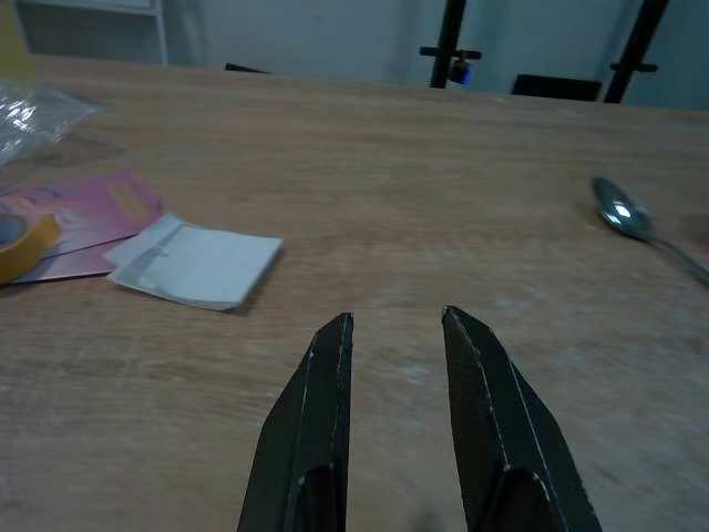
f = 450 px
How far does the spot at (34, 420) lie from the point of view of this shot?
Approx. 16.0 centimetres.

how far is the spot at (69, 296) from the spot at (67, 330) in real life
Approx. 2.5 centimetres.

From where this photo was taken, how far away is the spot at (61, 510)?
Approx. 13.7 centimetres.

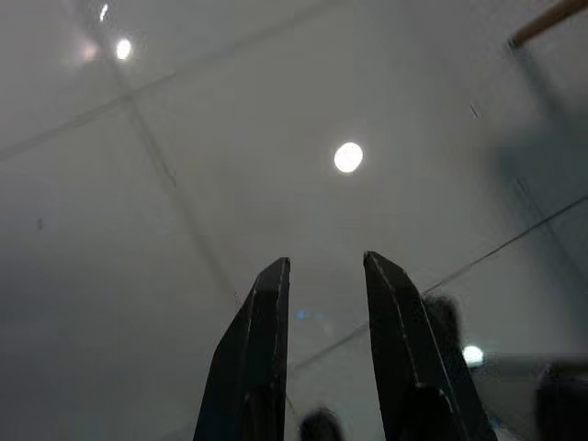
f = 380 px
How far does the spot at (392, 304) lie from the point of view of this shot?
Approx. 8.3 centimetres.

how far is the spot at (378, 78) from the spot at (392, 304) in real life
Approx. 77.2 centimetres.

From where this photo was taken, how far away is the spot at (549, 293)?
Approx. 68.9 centimetres.

